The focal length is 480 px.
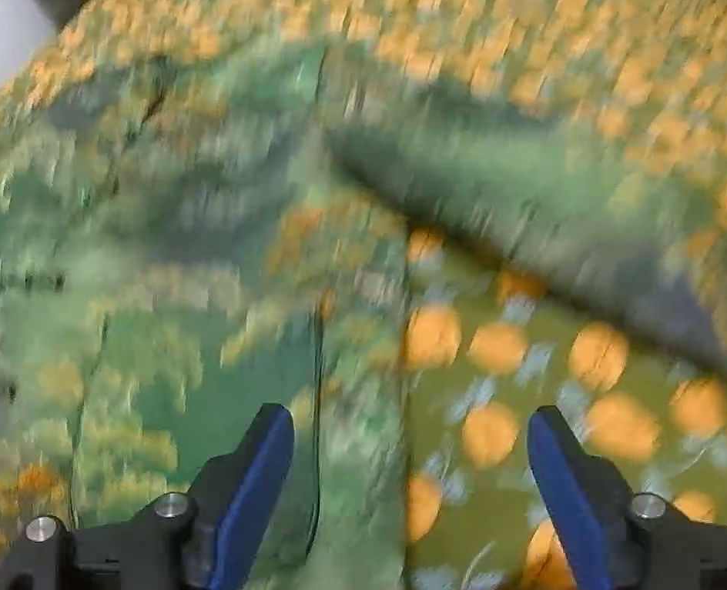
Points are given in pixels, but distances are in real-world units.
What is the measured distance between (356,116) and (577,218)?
203 mm

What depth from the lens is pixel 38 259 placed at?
1.068 ft

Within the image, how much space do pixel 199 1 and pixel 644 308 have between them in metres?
0.919

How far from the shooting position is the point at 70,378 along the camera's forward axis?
0.245 meters

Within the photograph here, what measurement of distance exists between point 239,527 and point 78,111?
0.581 m

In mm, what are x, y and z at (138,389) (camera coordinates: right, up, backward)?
(-124, -52, -236)

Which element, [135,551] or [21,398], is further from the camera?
[21,398]

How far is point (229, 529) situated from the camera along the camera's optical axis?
0.248ft

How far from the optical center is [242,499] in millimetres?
84

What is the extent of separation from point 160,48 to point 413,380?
669 mm

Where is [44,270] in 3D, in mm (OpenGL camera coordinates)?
(-255, 18, -315)

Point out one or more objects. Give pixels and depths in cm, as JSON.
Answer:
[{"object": "orange-patterned bedspread", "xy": [647, 8], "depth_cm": 63.4}, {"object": "green landscape-print jacket", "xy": [169, 291], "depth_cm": 27.8}]

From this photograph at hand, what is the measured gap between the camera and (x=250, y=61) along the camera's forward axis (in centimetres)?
47.1

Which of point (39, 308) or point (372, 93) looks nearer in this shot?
point (39, 308)

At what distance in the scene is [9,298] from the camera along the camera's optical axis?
298 mm

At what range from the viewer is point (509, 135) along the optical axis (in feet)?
1.118

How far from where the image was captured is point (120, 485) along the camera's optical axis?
205 millimetres

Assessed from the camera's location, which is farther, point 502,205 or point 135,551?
point 502,205
